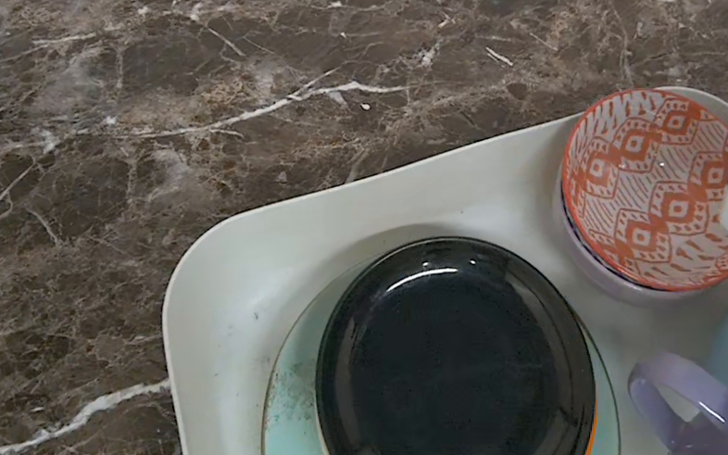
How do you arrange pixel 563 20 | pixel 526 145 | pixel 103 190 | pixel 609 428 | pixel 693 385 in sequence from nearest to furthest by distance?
pixel 693 385, pixel 609 428, pixel 526 145, pixel 103 190, pixel 563 20

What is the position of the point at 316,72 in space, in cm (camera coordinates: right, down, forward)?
(-3.5, -11.6, 49.6)

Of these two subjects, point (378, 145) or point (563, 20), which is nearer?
point (378, 145)

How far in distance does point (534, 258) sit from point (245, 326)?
192 millimetres

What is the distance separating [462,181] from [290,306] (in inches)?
5.22

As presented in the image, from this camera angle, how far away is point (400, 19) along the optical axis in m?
0.517

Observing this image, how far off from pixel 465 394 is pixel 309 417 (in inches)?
3.34

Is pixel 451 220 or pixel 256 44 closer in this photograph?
pixel 451 220

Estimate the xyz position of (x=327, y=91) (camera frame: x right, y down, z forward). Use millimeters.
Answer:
(-26, -100, 487)

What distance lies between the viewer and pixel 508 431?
33.8 centimetres

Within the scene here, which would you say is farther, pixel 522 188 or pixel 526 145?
pixel 522 188

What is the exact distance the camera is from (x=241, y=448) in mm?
375

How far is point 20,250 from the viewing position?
444 millimetres

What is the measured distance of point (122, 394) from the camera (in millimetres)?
398

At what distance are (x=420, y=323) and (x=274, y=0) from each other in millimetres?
307

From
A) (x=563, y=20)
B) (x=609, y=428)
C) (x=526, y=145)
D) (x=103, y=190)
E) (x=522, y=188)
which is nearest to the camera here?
(x=609, y=428)

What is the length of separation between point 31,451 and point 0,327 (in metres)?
0.078

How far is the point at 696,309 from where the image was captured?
0.396 meters

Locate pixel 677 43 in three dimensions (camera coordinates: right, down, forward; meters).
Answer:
(0.267, -0.146, 0.492)

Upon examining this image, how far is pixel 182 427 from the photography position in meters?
0.308

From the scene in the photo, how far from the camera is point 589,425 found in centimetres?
32.8

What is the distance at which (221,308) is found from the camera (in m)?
0.401

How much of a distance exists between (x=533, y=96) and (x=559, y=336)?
20.5cm
